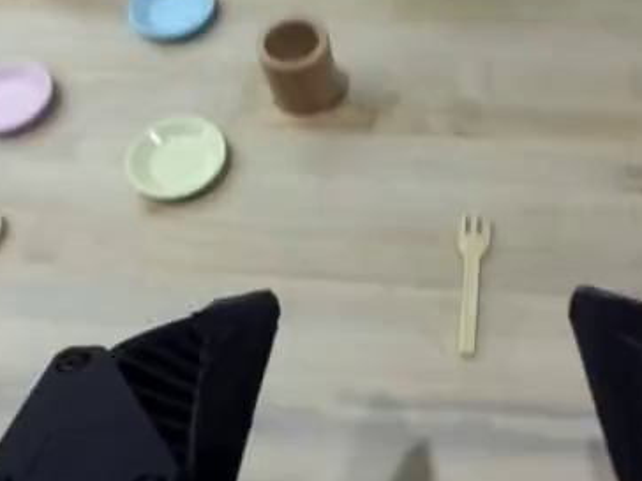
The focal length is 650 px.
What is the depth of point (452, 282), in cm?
46.8
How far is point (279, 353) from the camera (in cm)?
44.8
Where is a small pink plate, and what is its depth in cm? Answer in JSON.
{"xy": [6, 96], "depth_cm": 55.7}
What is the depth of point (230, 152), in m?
0.527
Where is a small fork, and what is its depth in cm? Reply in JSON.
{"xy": [475, 224], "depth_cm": 48.5}
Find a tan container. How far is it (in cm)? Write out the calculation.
Position in the image: (307, 81)
Opposite edges: (282, 22), (319, 109)
Apparent size = √((319 - 282)² + (109 - 22)²) = 95 px
Actual size ≈ 7.3 cm
Depth = focal length · actual size / apparent size = 650 · 7.3 / 95 = 49.9 cm
